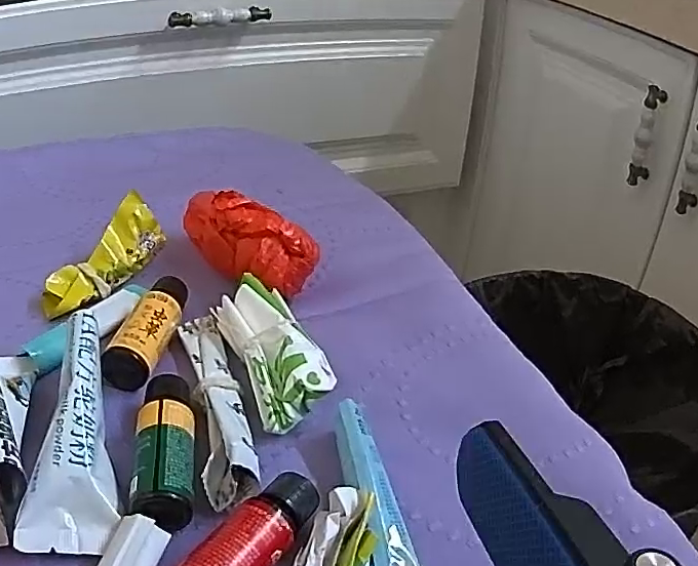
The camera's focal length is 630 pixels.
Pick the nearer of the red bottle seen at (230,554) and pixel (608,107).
The red bottle seen at (230,554) is closest.

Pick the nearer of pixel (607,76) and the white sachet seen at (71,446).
The white sachet seen at (71,446) is closest.

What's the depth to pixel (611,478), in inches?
I'd estimate 9.9 inches.

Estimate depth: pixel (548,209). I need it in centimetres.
That's 84.2 centimetres.

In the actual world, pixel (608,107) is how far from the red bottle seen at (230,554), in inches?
27.3 inches

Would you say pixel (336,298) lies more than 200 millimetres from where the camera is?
Yes.

